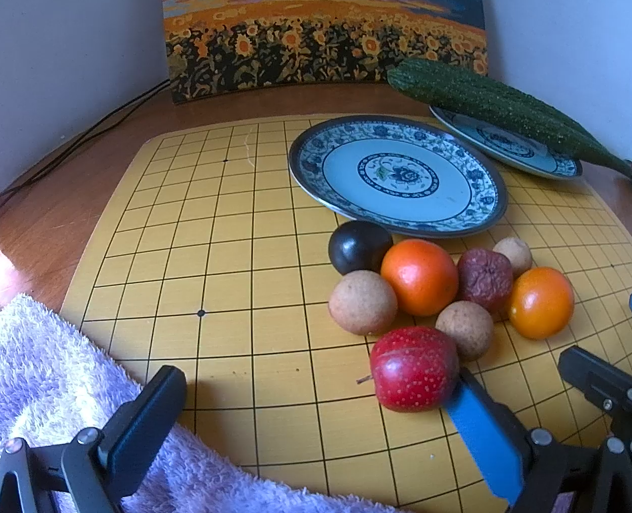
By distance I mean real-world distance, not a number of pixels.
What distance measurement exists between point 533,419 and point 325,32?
18.11 inches

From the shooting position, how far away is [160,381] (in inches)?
3.54

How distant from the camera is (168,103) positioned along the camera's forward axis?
357 millimetres

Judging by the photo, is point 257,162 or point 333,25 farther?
point 333,25

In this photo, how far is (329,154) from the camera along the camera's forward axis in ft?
0.71

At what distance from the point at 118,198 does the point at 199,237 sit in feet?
0.32

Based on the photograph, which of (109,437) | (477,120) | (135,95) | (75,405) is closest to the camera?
(109,437)

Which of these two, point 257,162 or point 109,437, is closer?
point 109,437

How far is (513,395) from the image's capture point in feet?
0.34

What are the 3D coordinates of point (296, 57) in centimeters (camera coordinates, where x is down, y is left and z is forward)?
(-27.1, 2.5, 35.5)

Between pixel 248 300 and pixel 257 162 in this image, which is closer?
pixel 248 300

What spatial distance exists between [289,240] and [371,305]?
6.9 cm

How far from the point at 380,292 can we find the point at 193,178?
0.17m

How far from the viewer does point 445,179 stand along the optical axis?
0.20 metres

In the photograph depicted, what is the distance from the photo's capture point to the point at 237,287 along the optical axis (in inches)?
5.65

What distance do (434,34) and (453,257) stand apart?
16.48 inches

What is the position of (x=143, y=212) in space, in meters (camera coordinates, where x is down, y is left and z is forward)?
(-0.032, 0.117, 0.185)

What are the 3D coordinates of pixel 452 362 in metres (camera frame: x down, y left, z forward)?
(0.034, -0.045, 0.089)

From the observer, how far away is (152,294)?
140mm

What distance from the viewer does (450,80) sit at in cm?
24.2

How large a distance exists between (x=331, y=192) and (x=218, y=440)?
14.6cm

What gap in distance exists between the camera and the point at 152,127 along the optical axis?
0.996 ft

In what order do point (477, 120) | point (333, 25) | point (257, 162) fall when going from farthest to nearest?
point (333, 25) → point (477, 120) → point (257, 162)
